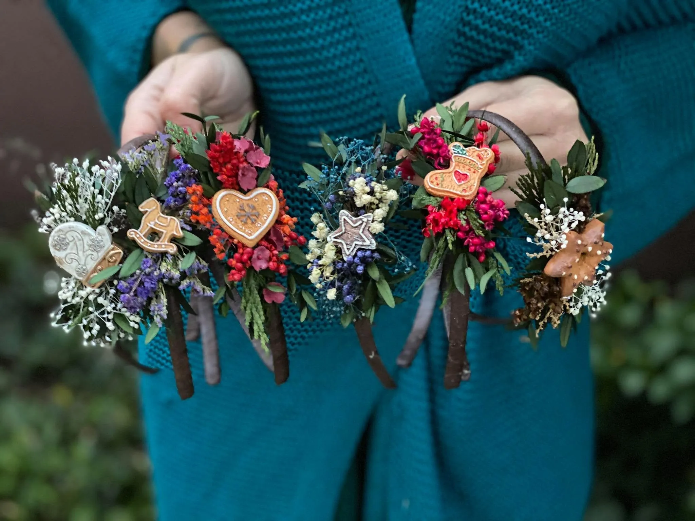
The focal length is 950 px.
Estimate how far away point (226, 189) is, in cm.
84.3
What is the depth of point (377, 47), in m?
0.944
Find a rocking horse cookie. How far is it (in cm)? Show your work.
Position in the image: (156, 228)
Opposite edges: (143, 200), (169, 254)
Span in the image = √((169 − 143)² + (254 − 200)²) = 60 px
True span ≈ 5.3 cm
Depth = focal length × true span / span in the image = 950 × 5.3 / 60 = 83.9 cm
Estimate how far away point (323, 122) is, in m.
0.975
